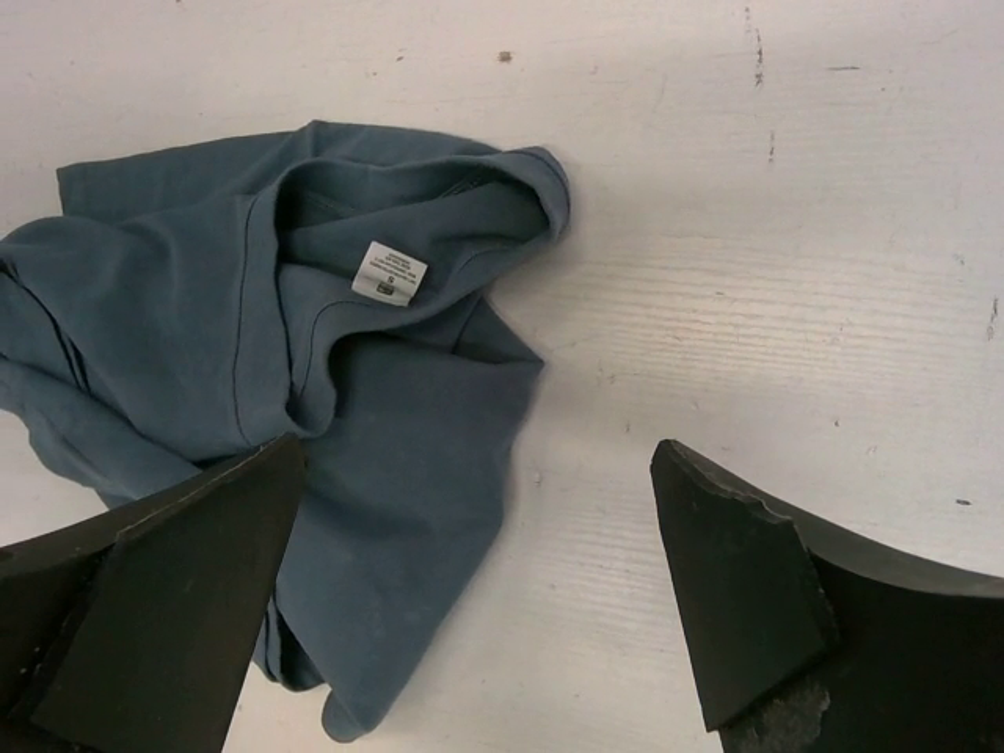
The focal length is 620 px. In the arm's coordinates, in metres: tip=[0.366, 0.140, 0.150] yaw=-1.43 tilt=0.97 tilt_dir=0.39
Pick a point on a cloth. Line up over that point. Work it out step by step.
Cloth: at (185, 325)
Going straight down, the gripper lands at: (589, 434)
Error right in the image: about -0.194 m
Error up in the image: about 0.050 m
Image right, in the arm's axes = (cos(yaw), sin(yaw)) = (cos(-1.43), sin(-1.43)) = (0.140, -0.990)
Image up, in the arm's axes = (-sin(yaw), cos(yaw)) = (0.990, 0.140)
Move = error right * image right + error up * image up = -0.194 * (0.140, -0.990) + 0.050 * (0.990, 0.140) = (0.022, 0.199) m
Target = tip + move = (0.366, 0.140) + (0.022, 0.199) = (0.388, 0.339) m
Length of the move = sqrt(0.022^2 + 0.199^2) = 0.200 m
Already lined up (within 0.02 m)? 0.200 >= 0.02, so no
